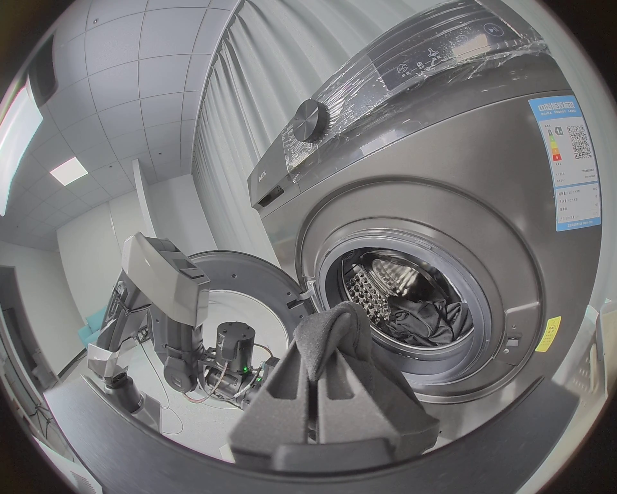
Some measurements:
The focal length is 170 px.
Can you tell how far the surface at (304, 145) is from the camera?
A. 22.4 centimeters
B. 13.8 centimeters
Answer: A.
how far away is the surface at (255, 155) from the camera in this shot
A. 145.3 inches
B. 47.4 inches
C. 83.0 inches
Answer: B.
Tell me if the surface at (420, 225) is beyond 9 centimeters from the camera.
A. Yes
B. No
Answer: A.
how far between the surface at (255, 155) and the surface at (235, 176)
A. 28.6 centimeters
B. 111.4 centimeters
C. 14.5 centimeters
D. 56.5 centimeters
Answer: D.
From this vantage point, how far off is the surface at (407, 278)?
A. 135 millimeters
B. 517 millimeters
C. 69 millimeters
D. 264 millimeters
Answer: B.
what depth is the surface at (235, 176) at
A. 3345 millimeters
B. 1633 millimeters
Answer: B.
